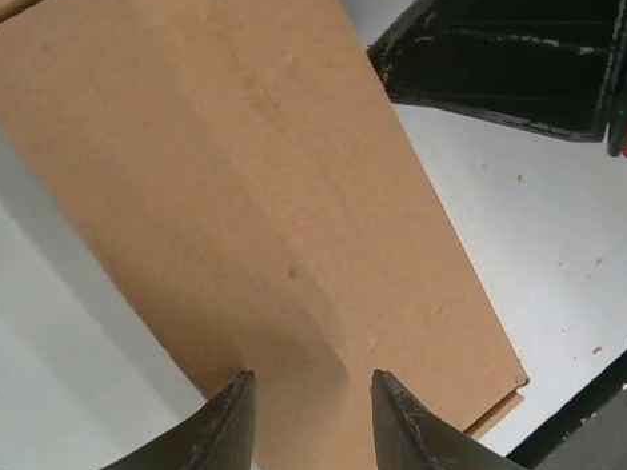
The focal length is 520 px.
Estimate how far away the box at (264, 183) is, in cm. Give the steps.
Physical size ~ 8.3 cm
Endpoints: (123, 293), (383, 92)
Size in the image = sqrt((383 - 123)**2 + (293 - 92)**2) = 329 px
Distance from the camera = focal length * physical size / size in the image = 520 * 8.3 / 329 = 13.1 cm
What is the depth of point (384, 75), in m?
0.162
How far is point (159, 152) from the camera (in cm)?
11.9
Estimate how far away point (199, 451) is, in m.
0.089
